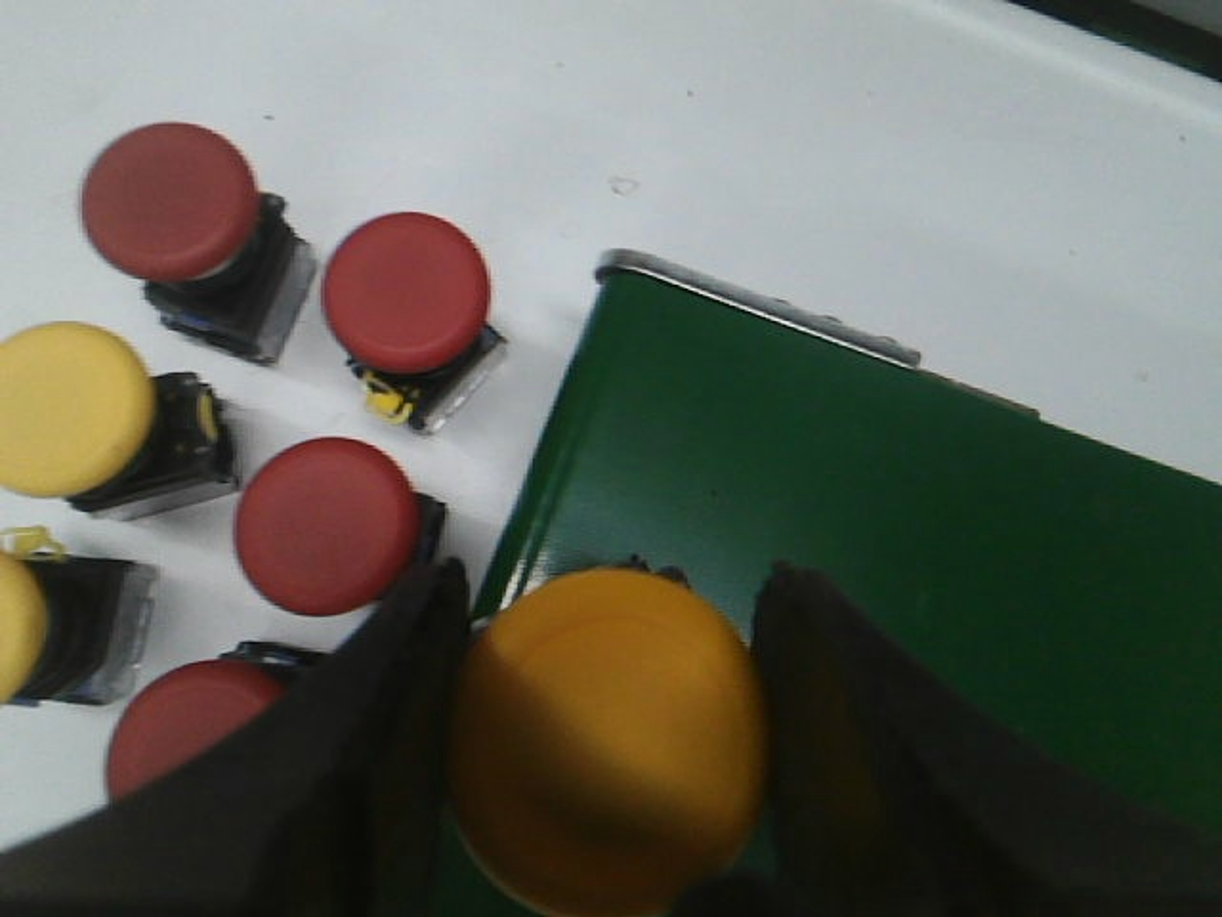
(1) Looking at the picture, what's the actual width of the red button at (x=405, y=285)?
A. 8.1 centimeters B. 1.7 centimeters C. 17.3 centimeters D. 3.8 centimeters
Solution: D
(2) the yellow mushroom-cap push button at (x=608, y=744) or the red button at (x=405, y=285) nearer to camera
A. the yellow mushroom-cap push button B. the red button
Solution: A
